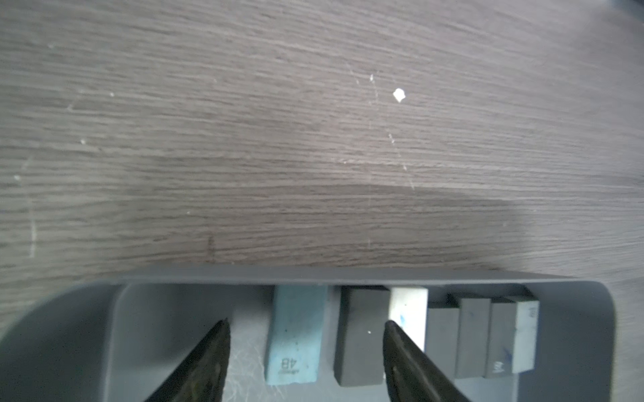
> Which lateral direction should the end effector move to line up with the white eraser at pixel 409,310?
right
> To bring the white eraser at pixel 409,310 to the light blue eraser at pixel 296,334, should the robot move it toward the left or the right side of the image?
left
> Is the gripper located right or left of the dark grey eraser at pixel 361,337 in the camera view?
left
